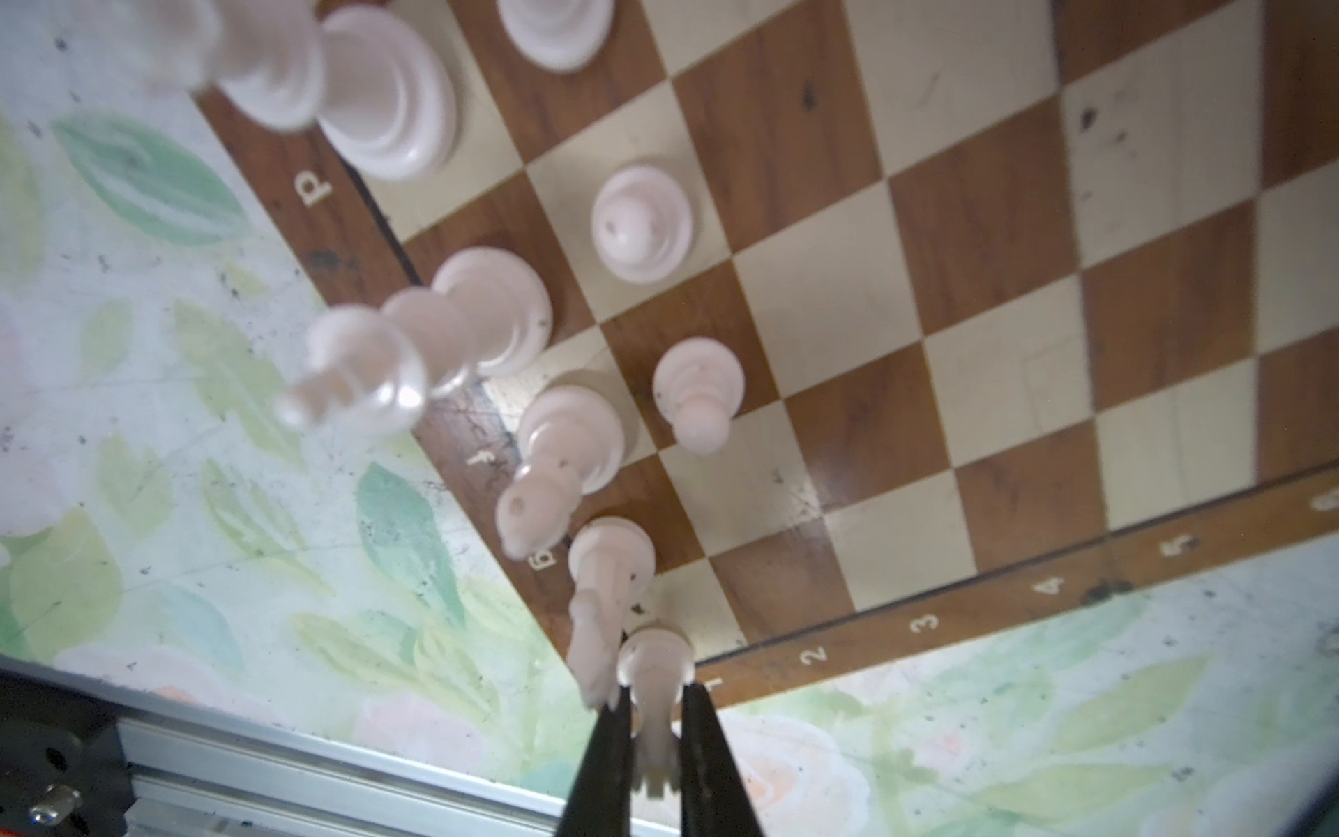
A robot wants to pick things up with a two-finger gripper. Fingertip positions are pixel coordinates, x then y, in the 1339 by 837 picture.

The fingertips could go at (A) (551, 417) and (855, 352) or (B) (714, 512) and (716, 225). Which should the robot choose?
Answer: B

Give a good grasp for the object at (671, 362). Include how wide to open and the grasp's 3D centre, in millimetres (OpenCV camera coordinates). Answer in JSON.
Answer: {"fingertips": [[693, 204], [699, 526]], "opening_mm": 53, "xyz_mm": [7, -9, 81]}

